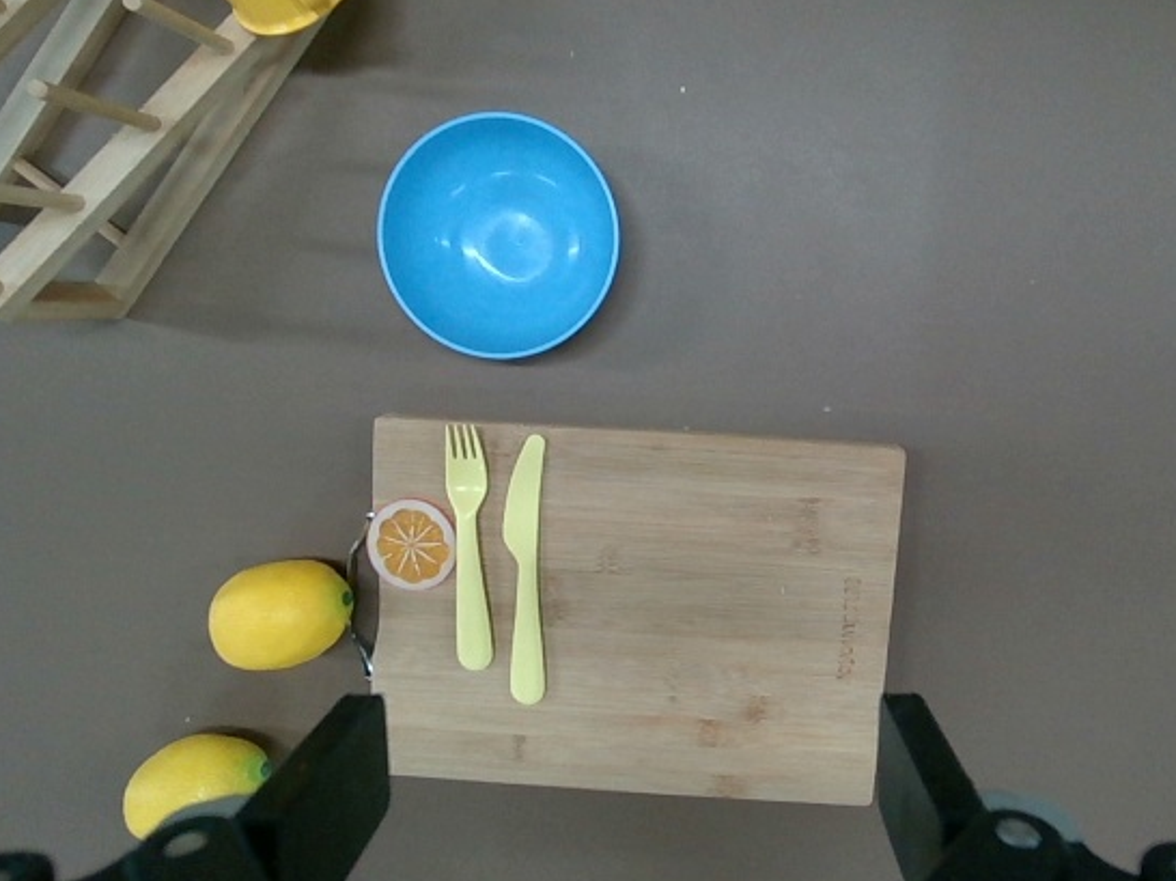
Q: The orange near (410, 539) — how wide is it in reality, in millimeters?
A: 55 millimeters
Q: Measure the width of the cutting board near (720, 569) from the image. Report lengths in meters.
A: 0.324 meters
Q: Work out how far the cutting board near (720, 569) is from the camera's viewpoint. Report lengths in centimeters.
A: 52.5 centimeters
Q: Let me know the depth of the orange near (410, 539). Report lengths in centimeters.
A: 52.3 centimeters
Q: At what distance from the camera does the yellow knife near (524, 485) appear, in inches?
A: 20.4 inches
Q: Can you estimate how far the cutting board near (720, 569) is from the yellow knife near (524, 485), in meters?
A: 0.133 meters
